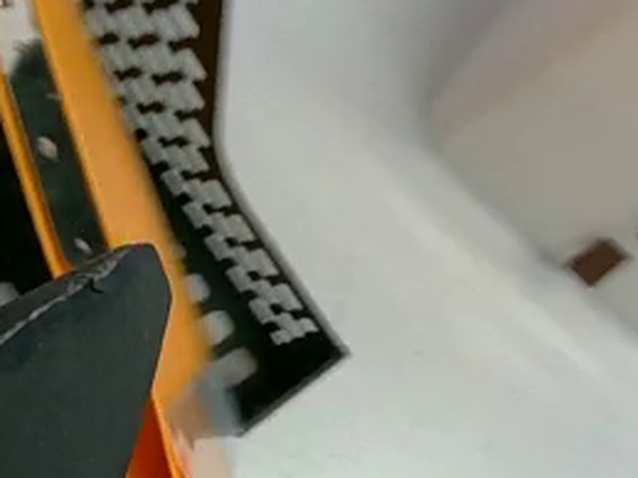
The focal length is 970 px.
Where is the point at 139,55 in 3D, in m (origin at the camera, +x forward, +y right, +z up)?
(0.476, -0.085, 0.089)

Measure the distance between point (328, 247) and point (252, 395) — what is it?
0.10 m

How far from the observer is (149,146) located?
0.51m

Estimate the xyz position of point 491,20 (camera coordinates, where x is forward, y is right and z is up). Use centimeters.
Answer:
(65.0, 11.9, 15.0)

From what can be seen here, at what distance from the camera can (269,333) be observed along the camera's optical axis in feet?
1.66

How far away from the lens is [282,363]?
1.654 feet

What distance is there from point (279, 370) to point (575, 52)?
22.0 centimetres

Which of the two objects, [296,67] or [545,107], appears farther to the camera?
[296,67]

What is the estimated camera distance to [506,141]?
1.818ft

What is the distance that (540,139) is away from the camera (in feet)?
1.75

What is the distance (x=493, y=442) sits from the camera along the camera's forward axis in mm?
583

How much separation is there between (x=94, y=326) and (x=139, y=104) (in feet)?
1.27

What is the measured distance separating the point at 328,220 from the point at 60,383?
46.2 centimetres

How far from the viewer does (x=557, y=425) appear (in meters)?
0.60

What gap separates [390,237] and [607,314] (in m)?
0.16

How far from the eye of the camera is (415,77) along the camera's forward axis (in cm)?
62.1

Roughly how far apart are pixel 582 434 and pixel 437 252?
5.83 inches

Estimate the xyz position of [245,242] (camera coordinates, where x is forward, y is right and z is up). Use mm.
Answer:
(486, -35, -1)

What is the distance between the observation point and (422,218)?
0.60 meters
